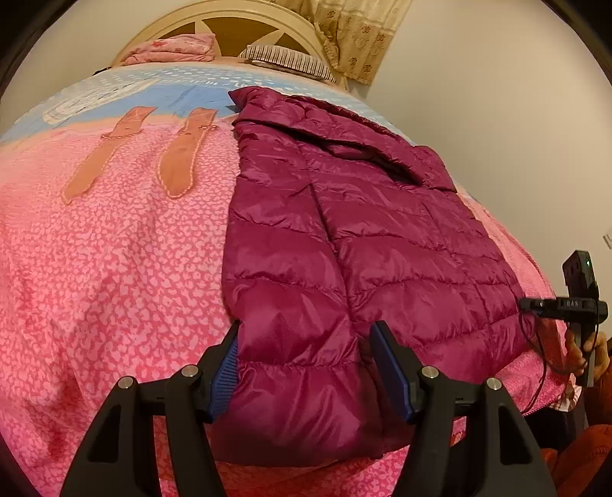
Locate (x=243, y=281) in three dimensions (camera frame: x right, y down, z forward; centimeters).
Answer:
(-3.5, 0.9, 12.7)

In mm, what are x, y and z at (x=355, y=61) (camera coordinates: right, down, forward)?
(368, -1601, 1358)

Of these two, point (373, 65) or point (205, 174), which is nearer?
point (205, 174)

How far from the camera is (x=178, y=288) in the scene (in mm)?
125

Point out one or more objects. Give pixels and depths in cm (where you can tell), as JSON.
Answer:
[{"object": "magenta quilted puffer jacket", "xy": [344, 249], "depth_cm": 16.5}, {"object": "folded pink blanket", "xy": [176, 47]}, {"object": "curtain", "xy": [355, 34]}, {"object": "pink bedspread", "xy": [114, 267], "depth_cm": 9.7}, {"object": "striped pillow", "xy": [287, 59], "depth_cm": 109.0}, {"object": "cable", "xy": [544, 364]}]

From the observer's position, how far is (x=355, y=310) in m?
0.139

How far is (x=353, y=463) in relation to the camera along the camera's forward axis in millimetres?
97

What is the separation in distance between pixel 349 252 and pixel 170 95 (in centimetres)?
50.0

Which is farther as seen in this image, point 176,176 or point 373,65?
point 373,65

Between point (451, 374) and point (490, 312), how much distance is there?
100mm

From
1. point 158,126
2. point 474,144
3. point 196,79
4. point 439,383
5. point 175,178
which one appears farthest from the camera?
point 474,144

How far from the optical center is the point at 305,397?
9.8 cm

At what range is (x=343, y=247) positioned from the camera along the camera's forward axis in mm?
166

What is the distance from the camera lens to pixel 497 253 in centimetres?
28.8

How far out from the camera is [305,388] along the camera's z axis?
10.2cm

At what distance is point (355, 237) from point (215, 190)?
12.1 cm

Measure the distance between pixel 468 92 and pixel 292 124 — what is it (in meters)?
1.915

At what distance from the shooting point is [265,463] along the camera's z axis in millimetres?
83
